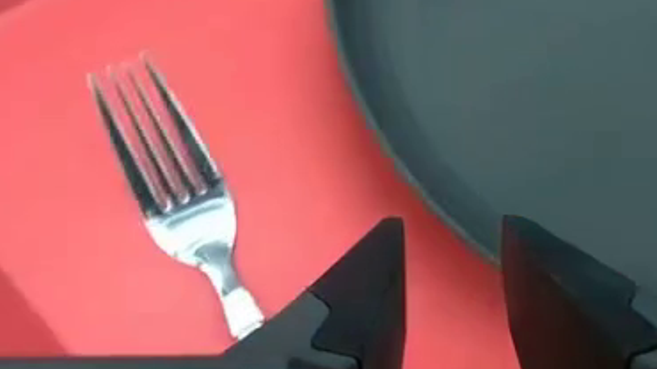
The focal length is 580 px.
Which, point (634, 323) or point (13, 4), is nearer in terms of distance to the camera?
point (634, 323)

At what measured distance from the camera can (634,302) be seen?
0.222 ft

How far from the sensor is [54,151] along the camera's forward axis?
0.200 m

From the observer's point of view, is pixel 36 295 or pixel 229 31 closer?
pixel 36 295

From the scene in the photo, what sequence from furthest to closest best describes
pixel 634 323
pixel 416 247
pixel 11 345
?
1. pixel 416 247
2. pixel 11 345
3. pixel 634 323

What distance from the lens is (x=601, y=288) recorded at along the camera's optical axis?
0.072 m

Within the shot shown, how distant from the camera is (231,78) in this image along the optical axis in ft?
0.699

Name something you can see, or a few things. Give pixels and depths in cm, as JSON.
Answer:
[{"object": "fork", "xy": [166, 164], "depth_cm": 20.0}]

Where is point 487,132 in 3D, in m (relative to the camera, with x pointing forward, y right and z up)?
(0.206, 0.059, 0.019)

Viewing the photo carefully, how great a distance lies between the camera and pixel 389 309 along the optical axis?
78 millimetres

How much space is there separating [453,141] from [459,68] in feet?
0.104

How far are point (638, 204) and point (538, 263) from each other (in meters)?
0.145

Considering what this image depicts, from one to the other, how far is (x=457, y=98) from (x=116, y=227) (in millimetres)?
124

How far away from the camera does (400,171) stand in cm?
16.7

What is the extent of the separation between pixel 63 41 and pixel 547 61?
0.596 feet

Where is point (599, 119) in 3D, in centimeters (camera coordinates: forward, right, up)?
(21.2, 10.6, 2.5)

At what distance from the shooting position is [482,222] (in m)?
0.186

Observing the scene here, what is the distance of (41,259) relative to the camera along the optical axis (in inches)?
7.40
